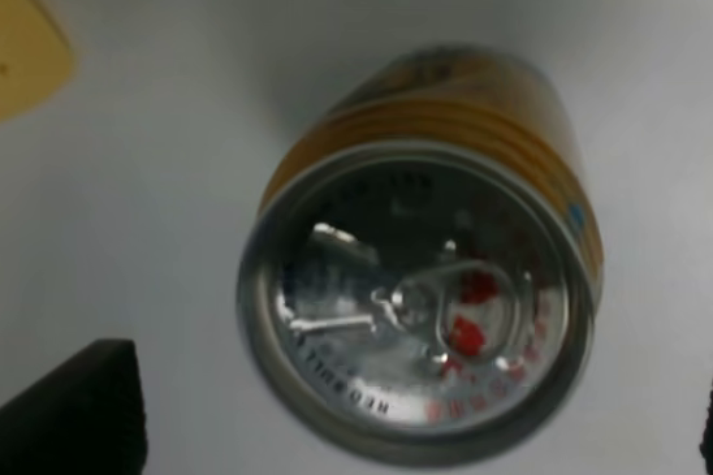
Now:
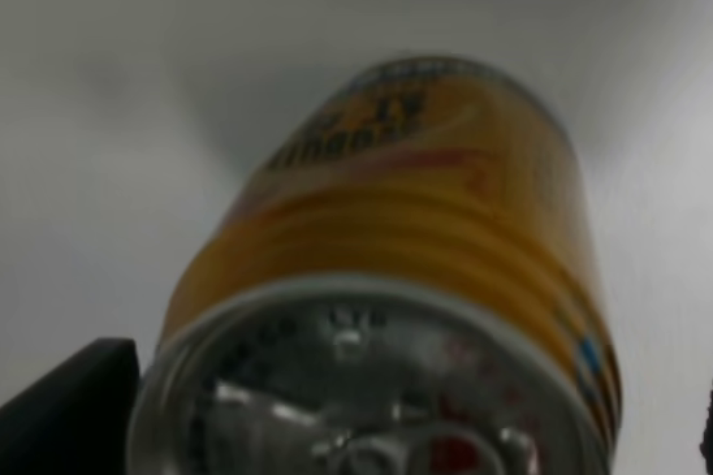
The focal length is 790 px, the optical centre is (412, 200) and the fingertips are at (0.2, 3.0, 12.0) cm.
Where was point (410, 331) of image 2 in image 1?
[449, 189]
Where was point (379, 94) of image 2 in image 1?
[415, 66]
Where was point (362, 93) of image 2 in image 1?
[402, 66]
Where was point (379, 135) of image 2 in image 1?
[417, 85]
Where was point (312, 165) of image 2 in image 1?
[368, 101]
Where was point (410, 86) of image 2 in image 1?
[438, 61]
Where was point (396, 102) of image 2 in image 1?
[428, 70]
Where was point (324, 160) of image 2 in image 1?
[377, 98]
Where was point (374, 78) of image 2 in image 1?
[411, 57]
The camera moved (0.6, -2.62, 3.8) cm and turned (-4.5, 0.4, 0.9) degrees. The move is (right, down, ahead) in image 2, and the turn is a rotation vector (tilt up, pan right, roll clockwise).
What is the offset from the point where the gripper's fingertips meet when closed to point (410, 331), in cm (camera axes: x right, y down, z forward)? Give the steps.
Match in image 1: (449, 189)
Lens distortion: small
Without the rotation = (449, 189) rotated by (4.5, -0.4, -0.9) degrees = (443, 126)
Shift in y = 126 - 331 = -205 px
Pixels from centre = 126 - 200 = -74 px
Depth = (focal length * move down - pixels from centre * move ahead) / shift = (790 * (-2.62) - (-74) * 3.8) / (-205) = (-2069.8 - (-281.2)) / (-205) = -1788.6 / (-205) = 8.7 cm
Right of the camera = (x - centre x) * depth / focal length = (410 - 412) * 8.7 / 790 = 0.0 cm
Down from the camera = (y - centre y) * depth / focal length = (331 - 200) * 8.7 / 790 = 1.4 cm
Offset = (right, down, depth) - fingertips = (0.0, 1.4, 8.7) - (0.2, 3.0, 12.0) = (-0.2, -1.6, -3.3) cm
Is that point where the fingertips would close? no
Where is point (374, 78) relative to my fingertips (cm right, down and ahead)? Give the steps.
Match in image 1: (411, 57)
Lens distortion: small
Without the rotation = (411, 57) rotated by (4.5, -0.4, -0.9) degrees = (403, -8)
Shift in y = -8 - 78 = -86 px
Pixels from centre = -8 - 200 = -208 px
Depth = (focal length * move down - pixels from centre * move ahead) / shift = (790 * (-2.62) - (-208) * 3.8) / (-86) = (-2069.8 - (-790.4)) / (-86) = -1279.4 / (-86) = 14.9 cm
Right of the camera = (x - centre x) * depth / focal length = (374 - 412) * 14.9 / 790 = -0.7 cm
Down from the camera = (y - centre y) * depth / focal length = (78 - 200) * 14.9 / 790 = -2.3 cm
Offset = (right, down, depth) - fingertips = (-0.7, -2.3, 14.9) - (0.2, 3.0, 12.0) = (-0.9, -5.3, 2.9) cm
Is that point where the fingertips would close? no
